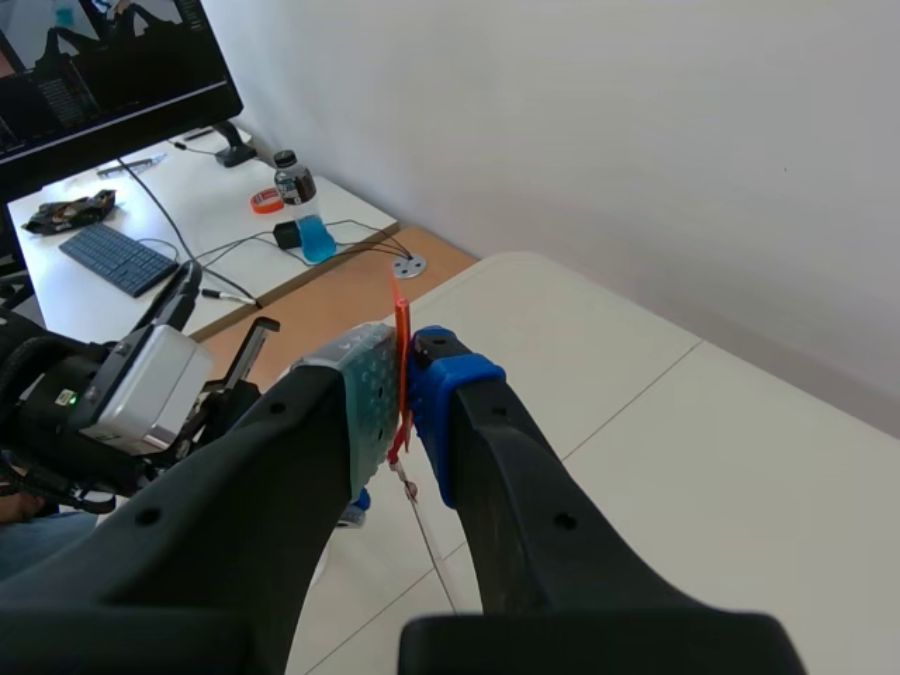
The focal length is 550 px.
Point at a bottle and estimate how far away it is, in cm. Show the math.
Location: (296, 183)
Edge pixels: (281, 151), (325, 259)
Apparent span = √((325 - 281)² + (259 - 151)²) = 117 px
Physical span ≈ 22.5 cm
Distance = focal length · physical span / apparent span = 550 · 22.5 / 117 = 105.8 cm
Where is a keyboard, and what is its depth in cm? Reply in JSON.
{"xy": [110, 253], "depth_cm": 126.0}
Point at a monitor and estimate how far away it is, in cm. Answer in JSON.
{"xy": [104, 78], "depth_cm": 117.7}
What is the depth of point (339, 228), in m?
1.208
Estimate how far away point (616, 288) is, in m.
0.808
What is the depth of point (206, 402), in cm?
26.3
